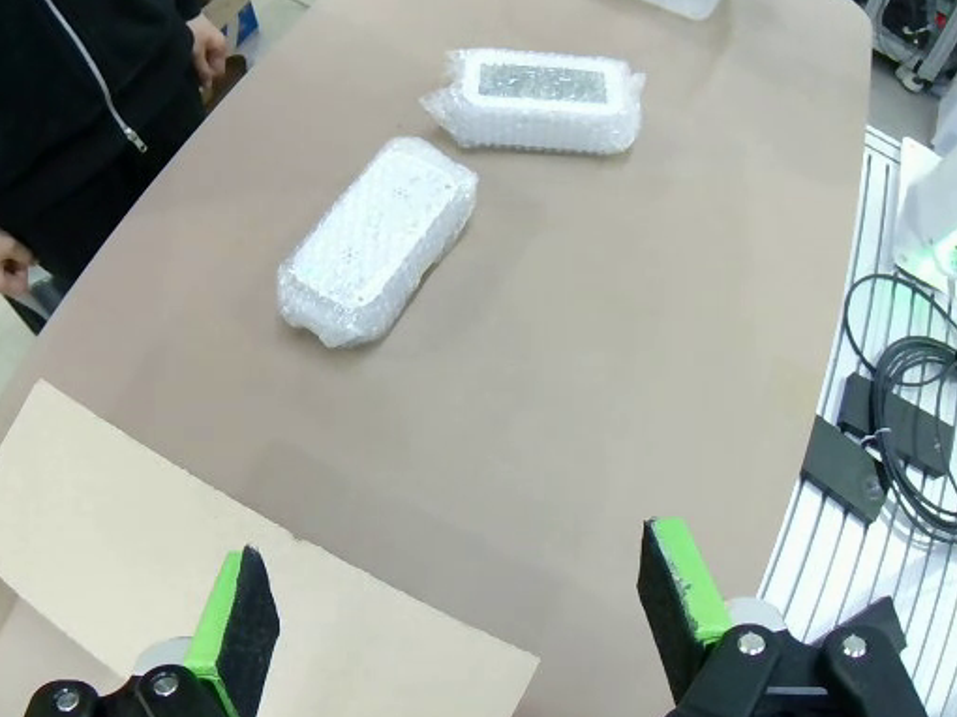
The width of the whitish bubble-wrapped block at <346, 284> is 8.4 centimeters.
